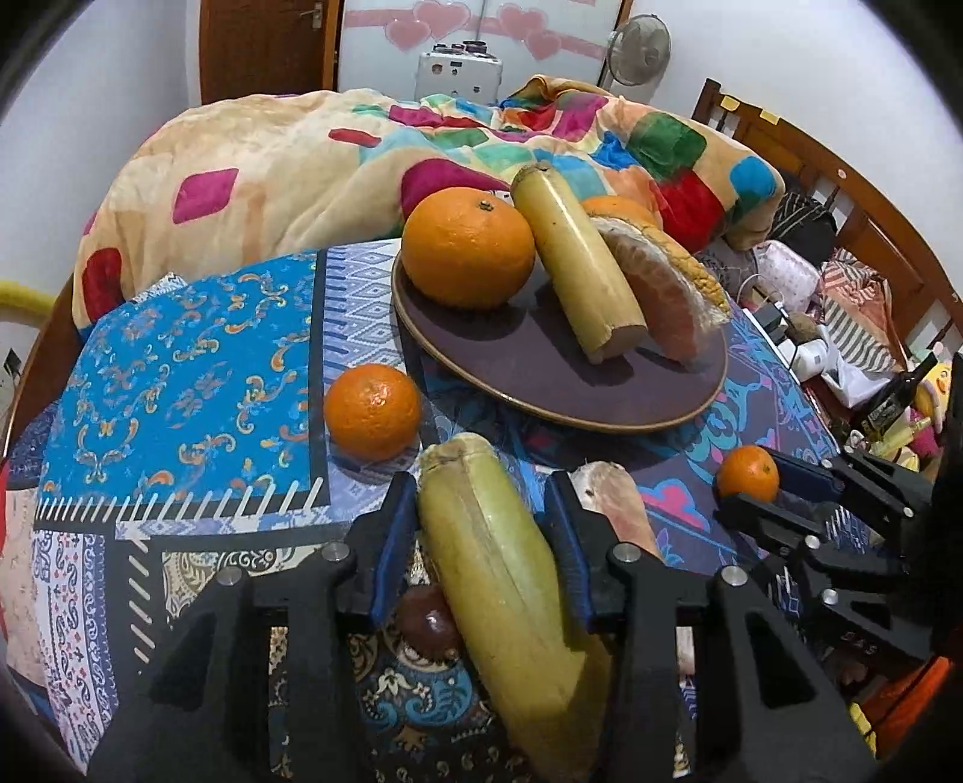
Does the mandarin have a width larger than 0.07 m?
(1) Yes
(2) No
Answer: 2
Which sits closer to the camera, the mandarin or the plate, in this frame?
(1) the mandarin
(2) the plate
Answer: 1
